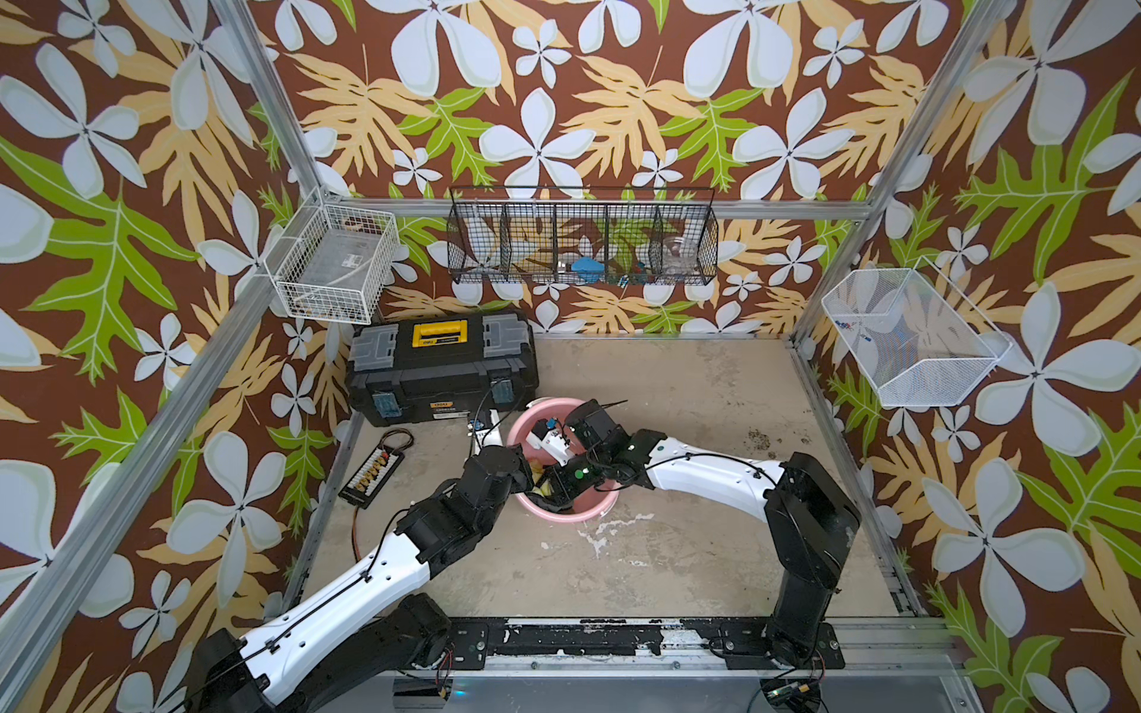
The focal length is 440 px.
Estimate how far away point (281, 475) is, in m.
0.834
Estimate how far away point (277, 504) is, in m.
0.830
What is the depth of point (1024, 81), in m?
0.648
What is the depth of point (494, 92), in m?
0.790
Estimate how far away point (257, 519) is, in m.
0.736
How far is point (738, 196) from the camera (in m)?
0.948
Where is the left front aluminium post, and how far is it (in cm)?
(117, 496), 49.4 cm
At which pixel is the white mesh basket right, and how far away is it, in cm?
(919, 341), 82.9 cm
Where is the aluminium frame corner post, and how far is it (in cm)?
(923, 125), 81.2 cm
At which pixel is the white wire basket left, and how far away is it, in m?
(333, 262), 0.870 m
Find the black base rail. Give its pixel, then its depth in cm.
(746, 642), 75.7 cm
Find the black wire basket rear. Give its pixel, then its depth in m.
(557, 234), 0.989 m
